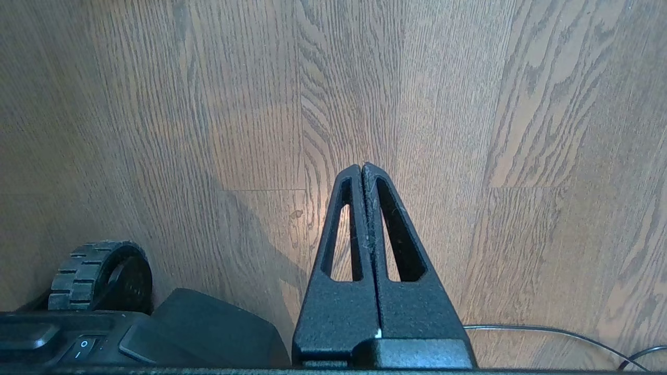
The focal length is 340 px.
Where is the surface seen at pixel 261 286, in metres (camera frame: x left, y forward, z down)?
(0.118, 0.546, 0.157)

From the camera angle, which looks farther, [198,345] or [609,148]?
[609,148]

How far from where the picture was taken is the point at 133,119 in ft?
1.435

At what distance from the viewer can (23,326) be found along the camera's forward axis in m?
0.332

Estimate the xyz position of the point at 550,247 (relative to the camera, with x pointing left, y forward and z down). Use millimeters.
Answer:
(-329, 506, 86)

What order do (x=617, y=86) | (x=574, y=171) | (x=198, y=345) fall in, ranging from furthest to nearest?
(x=574, y=171), (x=617, y=86), (x=198, y=345)

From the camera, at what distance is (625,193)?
18.66 inches

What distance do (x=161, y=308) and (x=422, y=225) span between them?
1.241ft

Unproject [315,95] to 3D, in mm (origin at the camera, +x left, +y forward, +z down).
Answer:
(24, 420, -119)

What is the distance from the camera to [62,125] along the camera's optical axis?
44.2 cm

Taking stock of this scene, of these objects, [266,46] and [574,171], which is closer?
[266,46]

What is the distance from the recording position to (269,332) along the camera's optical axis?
1.688 feet

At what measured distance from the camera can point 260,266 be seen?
1.740ft

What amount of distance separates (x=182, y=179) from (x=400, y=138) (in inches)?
12.04

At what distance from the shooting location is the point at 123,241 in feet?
1.555

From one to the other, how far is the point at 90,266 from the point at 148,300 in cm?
12.2

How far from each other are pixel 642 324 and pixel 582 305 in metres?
0.124

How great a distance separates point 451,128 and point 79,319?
18.70 inches

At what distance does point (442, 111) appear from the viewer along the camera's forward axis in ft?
1.390

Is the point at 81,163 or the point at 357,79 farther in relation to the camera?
the point at 81,163

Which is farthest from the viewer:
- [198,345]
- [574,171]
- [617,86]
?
[574,171]

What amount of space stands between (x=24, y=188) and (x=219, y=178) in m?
0.284

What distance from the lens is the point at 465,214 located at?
1.578ft
